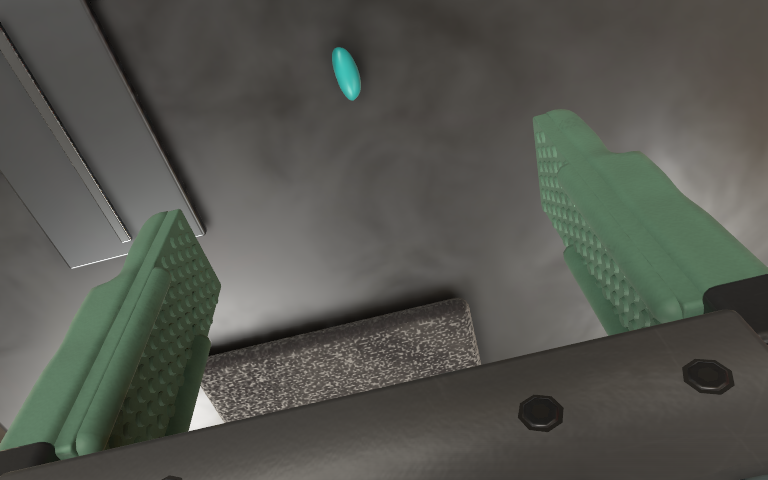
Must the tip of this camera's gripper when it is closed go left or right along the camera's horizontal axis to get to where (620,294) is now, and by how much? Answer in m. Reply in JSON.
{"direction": "right", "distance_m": 0.051}

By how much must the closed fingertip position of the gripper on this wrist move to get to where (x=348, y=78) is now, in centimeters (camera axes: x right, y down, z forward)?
(-1.1, -6.4, 10.0)

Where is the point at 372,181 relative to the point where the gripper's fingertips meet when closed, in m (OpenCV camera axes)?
(-0.001, -0.022, 0.143)

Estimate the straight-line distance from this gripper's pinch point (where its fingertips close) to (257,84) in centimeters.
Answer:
13.8

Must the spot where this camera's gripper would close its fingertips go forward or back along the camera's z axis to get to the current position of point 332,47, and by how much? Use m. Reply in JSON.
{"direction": "forward", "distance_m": 0.103}

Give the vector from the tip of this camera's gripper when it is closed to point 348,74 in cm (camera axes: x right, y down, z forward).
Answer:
(-1.1, -6.6, 9.9)

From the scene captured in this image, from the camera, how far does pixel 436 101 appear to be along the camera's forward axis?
0.274 m

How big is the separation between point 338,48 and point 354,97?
0.023m

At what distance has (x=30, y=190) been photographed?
10.94 inches

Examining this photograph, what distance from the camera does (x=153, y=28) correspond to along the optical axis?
0.806 ft

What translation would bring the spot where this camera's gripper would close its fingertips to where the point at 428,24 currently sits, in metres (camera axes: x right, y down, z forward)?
(0.025, -0.089, 0.100)

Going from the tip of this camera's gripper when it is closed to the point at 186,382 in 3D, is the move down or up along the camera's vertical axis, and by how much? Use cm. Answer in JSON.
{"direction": "down", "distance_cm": 4.2}

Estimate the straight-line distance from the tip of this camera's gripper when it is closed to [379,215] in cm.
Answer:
15.5

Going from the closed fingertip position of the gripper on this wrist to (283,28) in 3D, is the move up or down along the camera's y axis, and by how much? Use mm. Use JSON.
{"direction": "up", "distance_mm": 86}

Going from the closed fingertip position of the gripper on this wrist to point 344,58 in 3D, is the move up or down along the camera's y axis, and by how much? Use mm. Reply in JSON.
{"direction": "up", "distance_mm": 72}

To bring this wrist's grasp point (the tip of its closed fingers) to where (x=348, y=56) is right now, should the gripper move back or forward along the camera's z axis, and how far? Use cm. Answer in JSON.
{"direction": "forward", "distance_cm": 9.7}

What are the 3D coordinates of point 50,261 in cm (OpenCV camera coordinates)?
(-18.6, 1.2, 30.9)

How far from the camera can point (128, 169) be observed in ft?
0.904
